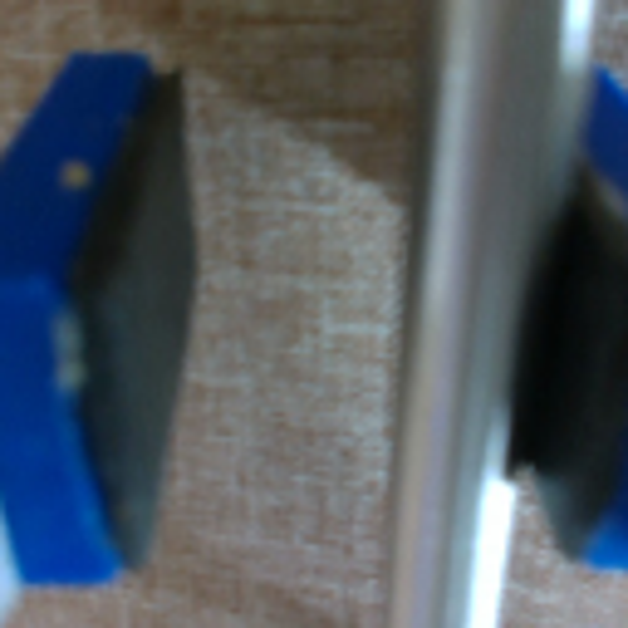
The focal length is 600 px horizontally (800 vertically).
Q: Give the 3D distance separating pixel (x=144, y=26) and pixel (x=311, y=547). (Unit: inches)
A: Somewhere around 2.5 inches.
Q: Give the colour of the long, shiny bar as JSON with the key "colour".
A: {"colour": "silver"}
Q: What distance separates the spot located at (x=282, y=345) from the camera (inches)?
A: Approximately 3.5 inches.
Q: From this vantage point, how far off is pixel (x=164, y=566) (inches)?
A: Close to 4.2 inches.
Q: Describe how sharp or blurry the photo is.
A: The photo is blurry overall, with soft edges throughout.
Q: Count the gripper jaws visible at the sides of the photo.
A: There are two gripper jaws visible.
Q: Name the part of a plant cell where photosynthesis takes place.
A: The chloroplast
